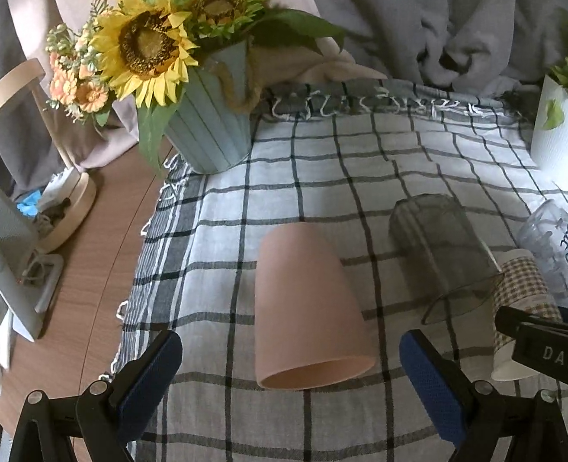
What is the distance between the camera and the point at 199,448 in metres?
0.14

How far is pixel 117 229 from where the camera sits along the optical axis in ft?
1.06

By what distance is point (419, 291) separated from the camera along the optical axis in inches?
7.82

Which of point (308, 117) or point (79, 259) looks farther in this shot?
point (308, 117)

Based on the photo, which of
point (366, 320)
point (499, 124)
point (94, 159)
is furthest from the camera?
point (94, 159)

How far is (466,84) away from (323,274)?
0.45 meters

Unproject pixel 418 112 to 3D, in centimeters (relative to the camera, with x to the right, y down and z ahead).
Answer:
(21.7, -19.9, 36.5)

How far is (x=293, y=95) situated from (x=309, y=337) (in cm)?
37.7

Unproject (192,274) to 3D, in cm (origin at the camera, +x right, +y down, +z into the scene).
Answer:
(-8.8, 4.0, 24.2)

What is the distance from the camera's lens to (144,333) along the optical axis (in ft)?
0.69

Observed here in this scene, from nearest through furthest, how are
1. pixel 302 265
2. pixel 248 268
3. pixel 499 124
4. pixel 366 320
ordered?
pixel 302 265 < pixel 366 320 < pixel 248 268 < pixel 499 124

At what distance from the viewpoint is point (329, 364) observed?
0.17 metres

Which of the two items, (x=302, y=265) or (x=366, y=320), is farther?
(x=366, y=320)

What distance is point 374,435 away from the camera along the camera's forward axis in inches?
5.38

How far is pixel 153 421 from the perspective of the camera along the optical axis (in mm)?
161

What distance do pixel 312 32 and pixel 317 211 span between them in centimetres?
22.6

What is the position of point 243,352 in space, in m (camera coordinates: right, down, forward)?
(-0.033, 0.095, 0.192)

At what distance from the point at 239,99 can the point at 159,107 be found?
0.377 ft

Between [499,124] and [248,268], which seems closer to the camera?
[248,268]

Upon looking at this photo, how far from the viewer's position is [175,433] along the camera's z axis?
0.15m

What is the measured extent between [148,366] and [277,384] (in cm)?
10.5

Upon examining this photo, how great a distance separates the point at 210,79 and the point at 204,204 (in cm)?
14.2

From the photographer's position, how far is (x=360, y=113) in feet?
1.24
